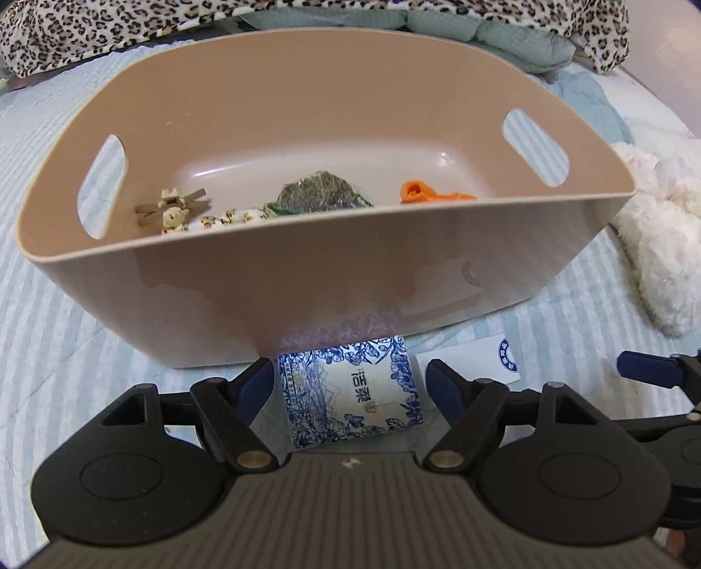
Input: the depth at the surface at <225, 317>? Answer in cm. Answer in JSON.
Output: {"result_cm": 10.8}
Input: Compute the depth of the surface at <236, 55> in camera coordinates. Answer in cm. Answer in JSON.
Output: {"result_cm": 18.0}
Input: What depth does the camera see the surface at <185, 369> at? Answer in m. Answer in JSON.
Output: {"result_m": 0.158}
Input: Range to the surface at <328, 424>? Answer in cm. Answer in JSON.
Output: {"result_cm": 13.6}
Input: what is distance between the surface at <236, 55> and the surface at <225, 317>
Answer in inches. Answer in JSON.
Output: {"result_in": 7.6}
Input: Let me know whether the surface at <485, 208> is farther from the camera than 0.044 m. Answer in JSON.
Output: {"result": true}
